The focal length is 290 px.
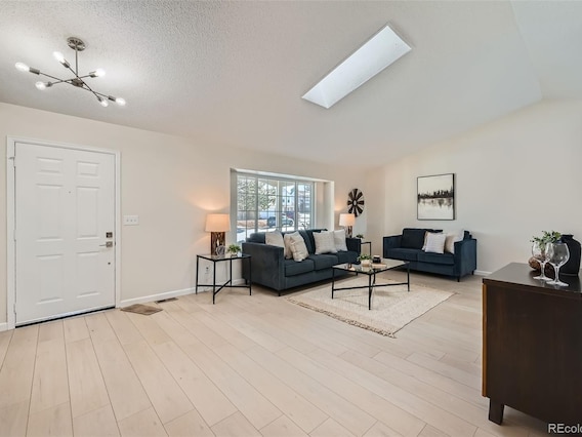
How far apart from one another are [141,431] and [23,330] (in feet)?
7.44

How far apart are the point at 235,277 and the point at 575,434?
391cm

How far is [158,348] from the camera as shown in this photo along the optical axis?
252 cm

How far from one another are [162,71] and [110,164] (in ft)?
4.73

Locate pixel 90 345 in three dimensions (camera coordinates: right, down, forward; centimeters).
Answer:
(-178, 112, 258)

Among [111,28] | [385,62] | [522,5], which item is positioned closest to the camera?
[111,28]

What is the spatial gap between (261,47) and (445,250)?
4.46 meters

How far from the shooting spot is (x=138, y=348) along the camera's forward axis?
99.4 inches

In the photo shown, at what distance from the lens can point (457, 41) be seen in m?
2.99

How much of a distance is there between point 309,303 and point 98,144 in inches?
125

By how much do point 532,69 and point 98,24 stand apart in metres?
4.76

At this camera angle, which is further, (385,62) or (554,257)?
(385,62)

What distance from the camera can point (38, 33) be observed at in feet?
7.05

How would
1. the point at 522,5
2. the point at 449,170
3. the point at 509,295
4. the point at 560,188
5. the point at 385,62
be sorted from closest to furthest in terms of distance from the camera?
1. the point at 509,295
2. the point at 522,5
3. the point at 385,62
4. the point at 560,188
5. the point at 449,170

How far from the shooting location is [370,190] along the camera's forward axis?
704 centimetres

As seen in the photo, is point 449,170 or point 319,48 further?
point 449,170

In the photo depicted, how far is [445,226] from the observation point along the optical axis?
231 inches

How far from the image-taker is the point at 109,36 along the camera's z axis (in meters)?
2.23

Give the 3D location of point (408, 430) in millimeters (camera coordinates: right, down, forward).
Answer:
(632, 1142, 1596)

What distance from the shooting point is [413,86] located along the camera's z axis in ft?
12.1

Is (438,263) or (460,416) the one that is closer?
(460,416)

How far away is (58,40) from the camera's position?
2.23m

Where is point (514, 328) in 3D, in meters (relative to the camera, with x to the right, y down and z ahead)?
(1.20, 0.59, 1.60)
